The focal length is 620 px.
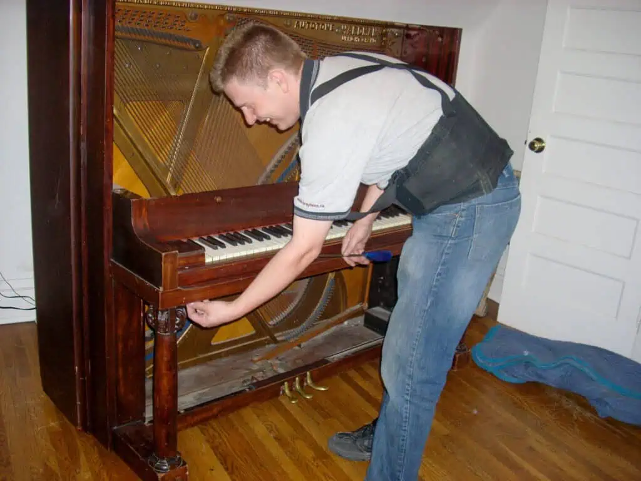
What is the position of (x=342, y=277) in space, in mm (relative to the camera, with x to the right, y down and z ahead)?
(103, 173, 2869)

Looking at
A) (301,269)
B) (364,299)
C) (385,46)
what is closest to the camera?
(301,269)

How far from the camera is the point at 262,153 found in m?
2.29

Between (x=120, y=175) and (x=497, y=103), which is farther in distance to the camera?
(x=497, y=103)

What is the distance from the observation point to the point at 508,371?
286cm

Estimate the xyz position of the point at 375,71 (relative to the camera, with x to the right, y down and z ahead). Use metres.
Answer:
(0.13, -0.39, 1.43)

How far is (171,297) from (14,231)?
1.53 meters

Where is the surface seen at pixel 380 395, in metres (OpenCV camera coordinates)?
(0.26, 0.66, 2.64)

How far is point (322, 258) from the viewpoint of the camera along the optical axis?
209 centimetres

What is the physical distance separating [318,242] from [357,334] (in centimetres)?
153

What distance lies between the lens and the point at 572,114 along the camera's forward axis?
296 centimetres

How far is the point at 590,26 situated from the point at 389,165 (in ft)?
6.05

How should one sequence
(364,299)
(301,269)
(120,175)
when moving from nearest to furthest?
(301,269)
(120,175)
(364,299)

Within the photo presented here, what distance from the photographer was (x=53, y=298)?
7.06 feet

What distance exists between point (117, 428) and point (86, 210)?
0.76m

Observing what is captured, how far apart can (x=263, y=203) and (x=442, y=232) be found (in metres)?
0.78

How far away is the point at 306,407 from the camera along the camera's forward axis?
2.50m

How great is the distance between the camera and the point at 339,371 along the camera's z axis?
2.67 meters

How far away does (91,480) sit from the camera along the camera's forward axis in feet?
6.56

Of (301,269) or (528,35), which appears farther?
(528,35)

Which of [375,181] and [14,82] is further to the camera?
[14,82]

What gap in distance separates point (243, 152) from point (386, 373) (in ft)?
3.17

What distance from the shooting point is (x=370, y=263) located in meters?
2.99
